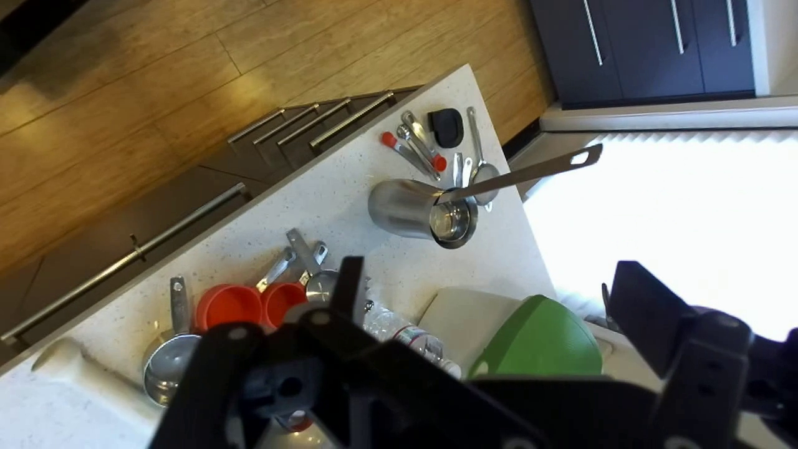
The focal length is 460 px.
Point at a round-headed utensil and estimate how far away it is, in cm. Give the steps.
Location: (170, 350)
Edge pixels: (153, 400), (188, 300)
Size in pixels = √((188 − 153)² + (400 − 300)²) = 106 px
Real size ≈ 11.8 cm
Depth = focal length × real size ÷ size in pixels = 460 × 11.8 ÷ 106 = 51.2 cm
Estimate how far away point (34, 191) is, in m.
1.134
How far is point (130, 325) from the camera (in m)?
0.534
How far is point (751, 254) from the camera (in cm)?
114.3
